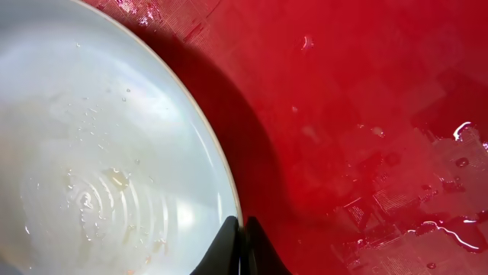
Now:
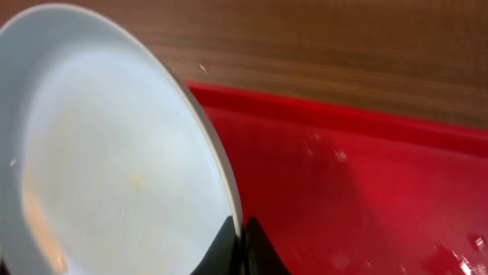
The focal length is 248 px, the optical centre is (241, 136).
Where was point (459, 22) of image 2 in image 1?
out of view
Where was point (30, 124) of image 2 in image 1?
out of view
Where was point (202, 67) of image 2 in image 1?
out of view
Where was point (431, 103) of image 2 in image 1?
out of view
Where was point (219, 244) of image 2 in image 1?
on the gripper
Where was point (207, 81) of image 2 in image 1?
out of view
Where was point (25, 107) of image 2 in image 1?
out of view
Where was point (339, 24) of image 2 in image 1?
out of view
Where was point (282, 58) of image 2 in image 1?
out of view
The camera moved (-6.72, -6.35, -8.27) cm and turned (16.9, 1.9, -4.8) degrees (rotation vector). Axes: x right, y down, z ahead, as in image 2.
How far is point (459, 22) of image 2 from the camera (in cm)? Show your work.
In image 1: out of view, so can't triangulate
Depth by eye: about 18.1 cm
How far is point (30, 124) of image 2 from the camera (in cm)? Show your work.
In image 1: out of view, so can't triangulate
Depth by eye: about 12.9 cm
